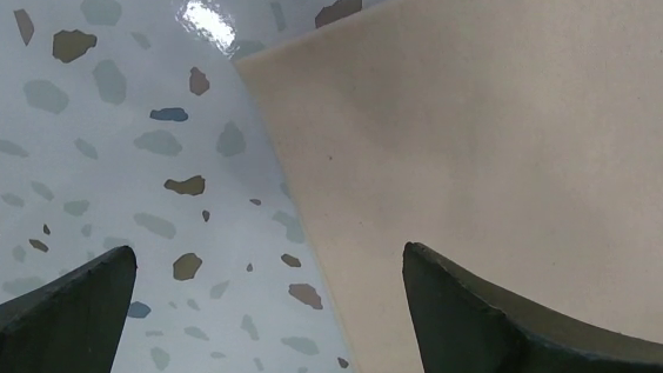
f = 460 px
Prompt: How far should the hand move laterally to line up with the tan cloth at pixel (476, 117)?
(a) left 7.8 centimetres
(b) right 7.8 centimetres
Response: b

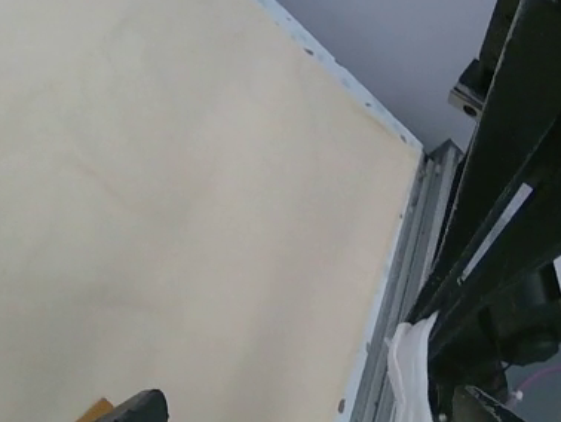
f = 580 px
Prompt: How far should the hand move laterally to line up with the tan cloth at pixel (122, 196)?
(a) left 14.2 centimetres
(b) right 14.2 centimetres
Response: a

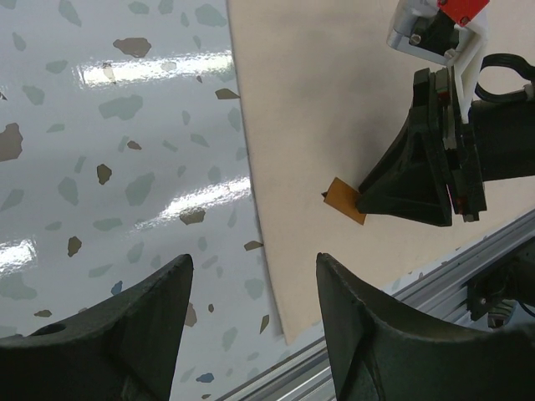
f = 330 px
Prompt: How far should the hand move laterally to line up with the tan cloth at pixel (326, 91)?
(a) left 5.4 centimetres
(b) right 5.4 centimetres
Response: b

